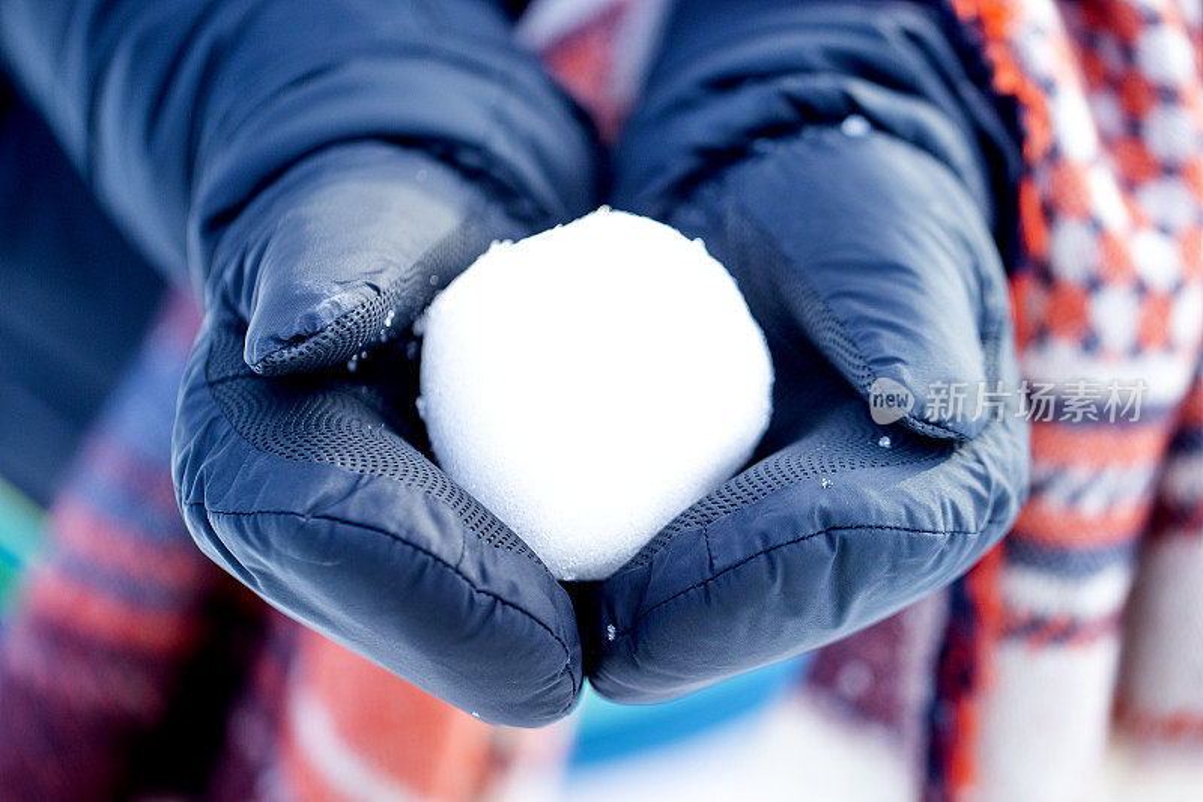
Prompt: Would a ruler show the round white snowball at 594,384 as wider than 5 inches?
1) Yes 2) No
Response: 2

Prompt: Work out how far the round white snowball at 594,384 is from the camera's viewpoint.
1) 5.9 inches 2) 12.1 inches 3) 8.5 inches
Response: 2

